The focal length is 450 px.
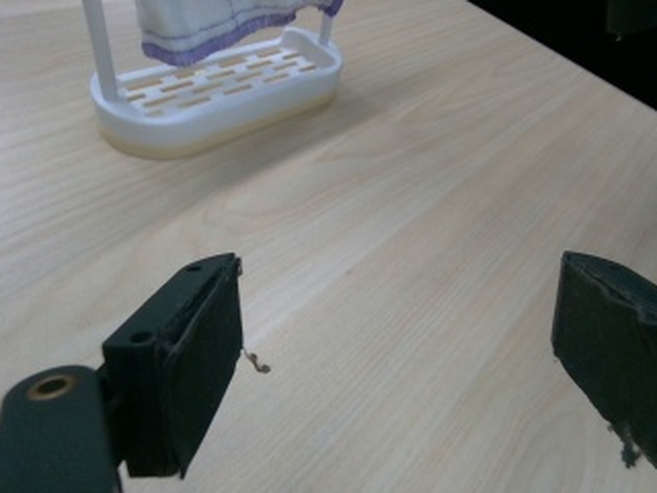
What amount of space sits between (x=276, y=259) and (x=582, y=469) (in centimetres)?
16.9

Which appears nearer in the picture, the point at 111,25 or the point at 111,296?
the point at 111,296

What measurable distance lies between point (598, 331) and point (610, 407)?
13mm

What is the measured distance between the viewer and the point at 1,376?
0.17 meters

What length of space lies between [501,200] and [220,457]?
227 mm

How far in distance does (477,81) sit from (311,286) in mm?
281

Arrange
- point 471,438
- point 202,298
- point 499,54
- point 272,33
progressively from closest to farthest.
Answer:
point 202,298 < point 471,438 < point 272,33 < point 499,54

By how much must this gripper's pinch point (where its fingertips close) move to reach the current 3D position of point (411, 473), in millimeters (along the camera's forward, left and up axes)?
(60, -14, -82)

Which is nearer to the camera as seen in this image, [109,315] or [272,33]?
[109,315]

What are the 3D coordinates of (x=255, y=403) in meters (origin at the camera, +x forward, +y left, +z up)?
(0.179, 0.028, -0.062)

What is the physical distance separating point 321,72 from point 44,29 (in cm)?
18.7

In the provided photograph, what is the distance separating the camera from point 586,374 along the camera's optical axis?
7.8 cm

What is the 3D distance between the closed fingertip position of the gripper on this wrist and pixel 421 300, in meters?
0.12

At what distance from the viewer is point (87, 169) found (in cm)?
24.0

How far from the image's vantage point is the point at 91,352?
0.18 metres

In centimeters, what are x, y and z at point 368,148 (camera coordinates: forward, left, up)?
(29.7, -2.7, 6.5)

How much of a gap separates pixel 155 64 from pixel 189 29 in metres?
0.14

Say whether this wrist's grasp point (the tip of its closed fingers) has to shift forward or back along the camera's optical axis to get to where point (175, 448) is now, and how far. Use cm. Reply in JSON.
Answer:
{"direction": "back", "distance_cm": 4.9}

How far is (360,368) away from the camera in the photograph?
196 mm

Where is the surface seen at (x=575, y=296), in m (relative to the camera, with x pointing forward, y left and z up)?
(0.082, -0.047, -0.010)

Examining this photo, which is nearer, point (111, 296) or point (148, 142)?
point (111, 296)

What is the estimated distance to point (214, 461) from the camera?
16.4cm

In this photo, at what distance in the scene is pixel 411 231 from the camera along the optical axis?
0.26m

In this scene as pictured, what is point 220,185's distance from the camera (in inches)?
9.88

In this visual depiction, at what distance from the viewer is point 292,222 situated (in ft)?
0.80

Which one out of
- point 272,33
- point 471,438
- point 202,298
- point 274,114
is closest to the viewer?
point 202,298

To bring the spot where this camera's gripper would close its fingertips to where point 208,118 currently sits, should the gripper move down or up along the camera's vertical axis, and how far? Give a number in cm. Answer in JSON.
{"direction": "up", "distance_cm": 7.9}
